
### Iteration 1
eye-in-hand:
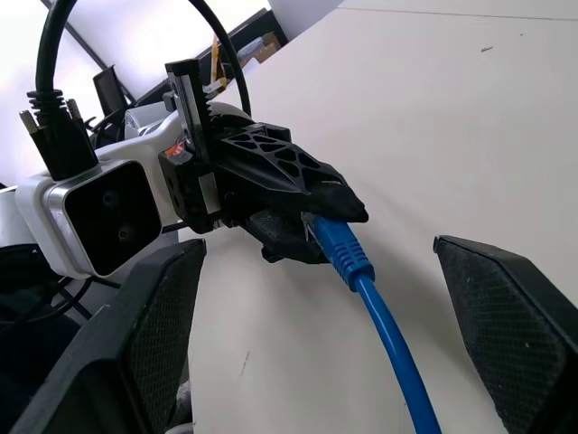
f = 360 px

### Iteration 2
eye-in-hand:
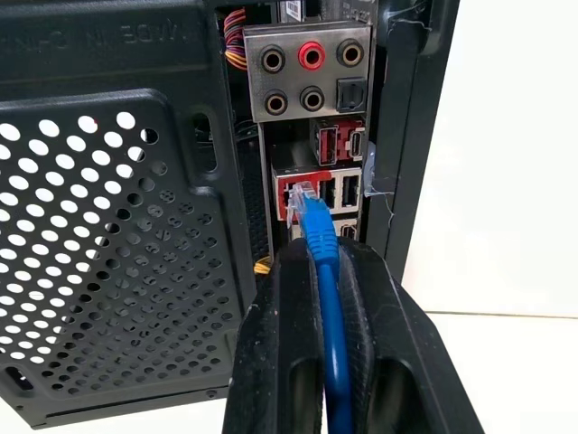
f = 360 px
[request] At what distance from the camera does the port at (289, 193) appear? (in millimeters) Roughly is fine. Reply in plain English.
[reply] Looking through the camera, the port at (289, 193) is about 131 mm away.
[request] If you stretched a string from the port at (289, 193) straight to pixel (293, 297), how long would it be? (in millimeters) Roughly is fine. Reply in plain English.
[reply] The straight-line distance between the port at (289, 193) and pixel (293, 297) is 68 mm.
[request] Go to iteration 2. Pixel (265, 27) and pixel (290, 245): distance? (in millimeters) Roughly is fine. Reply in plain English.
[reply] From pixel (265, 27) to pixel (290, 245) it is 66 mm.
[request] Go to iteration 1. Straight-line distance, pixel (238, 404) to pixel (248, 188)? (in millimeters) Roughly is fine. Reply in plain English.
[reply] The estimated distance from pixel (248, 188) to pixel (238, 404) is 133 mm.
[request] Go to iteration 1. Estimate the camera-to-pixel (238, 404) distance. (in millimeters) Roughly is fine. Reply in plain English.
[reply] Looking through the camera, pixel (238, 404) is about 206 mm away.
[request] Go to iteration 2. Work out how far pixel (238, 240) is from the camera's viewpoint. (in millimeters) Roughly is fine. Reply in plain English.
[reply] The estimated depth of pixel (238, 240) from the camera is 141 mm.
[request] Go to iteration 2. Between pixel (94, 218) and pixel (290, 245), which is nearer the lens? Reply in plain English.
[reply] Of pixel (290, 245) and pixel (94, 218), the one in front from the camera's view is pixel (290, 245).
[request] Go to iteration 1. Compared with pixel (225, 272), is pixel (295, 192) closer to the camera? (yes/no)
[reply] Yes
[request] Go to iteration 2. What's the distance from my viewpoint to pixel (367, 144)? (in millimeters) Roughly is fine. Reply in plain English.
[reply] Pixel (367, 144) lies at roughly 128 mm from the camera.
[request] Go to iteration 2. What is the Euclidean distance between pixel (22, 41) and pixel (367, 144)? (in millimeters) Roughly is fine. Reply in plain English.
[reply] The segment joining pixel (22, 41) and pixel (367, 144) has a length of 107 mm.
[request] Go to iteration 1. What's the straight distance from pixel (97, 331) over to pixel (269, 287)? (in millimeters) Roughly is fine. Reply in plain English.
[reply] Pixel (97, 331) and pixel (269, 287) are 197 mm apart.
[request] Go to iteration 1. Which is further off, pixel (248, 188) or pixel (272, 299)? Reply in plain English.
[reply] Comparing pixel (248, 188) with pixel (272, 299), the object at greater depth is pixel (272, 299).
